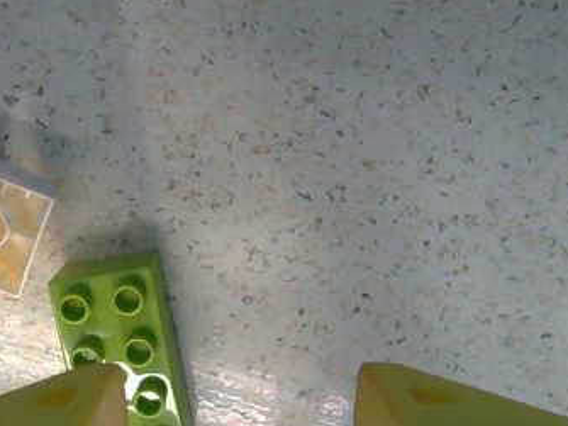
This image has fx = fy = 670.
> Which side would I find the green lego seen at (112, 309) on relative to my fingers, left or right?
left
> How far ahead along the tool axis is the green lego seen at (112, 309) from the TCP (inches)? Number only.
3.4
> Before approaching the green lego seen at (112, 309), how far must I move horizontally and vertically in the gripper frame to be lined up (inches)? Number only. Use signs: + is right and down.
(-1.4, 2.2)
